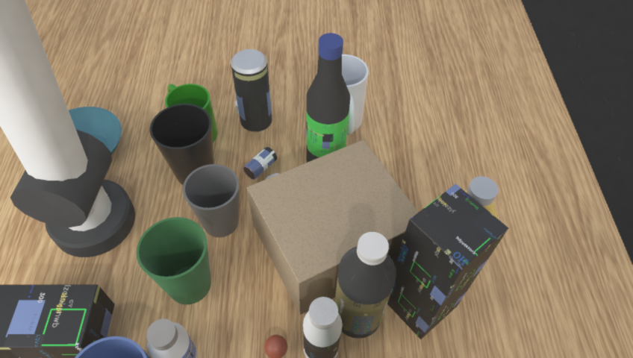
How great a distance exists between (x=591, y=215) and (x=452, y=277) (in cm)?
37.7

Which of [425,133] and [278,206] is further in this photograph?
[425,133]

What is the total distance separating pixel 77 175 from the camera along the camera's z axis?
1.903 feet

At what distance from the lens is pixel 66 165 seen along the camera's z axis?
55.6 centimetres

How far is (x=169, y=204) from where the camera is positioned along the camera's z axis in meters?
0.724

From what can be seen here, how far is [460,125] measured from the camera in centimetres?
82.4

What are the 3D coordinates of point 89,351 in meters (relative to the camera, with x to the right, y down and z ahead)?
(-0.243, 0.185, 0.525)

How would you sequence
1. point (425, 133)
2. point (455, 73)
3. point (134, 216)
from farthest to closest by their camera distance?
point (455, 73) → point (425, 133) → point (134, 216)

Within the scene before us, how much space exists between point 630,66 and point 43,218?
7.232 feet

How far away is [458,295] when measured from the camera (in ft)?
1.870

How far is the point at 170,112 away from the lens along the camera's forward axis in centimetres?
69.6

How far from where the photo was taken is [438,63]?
91.3cm

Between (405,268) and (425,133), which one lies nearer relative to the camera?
(405,268)

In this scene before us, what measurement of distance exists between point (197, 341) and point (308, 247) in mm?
187

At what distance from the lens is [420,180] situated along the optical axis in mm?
756

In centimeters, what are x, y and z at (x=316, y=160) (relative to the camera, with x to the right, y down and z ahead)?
(0.0, -2.4, 65.1)

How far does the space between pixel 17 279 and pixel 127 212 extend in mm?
164

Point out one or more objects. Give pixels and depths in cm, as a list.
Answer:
- ball (275, 346): 57.9 cm
- box (326, 217): 60.0 cm
- cup (182, 133): 73.1 cm
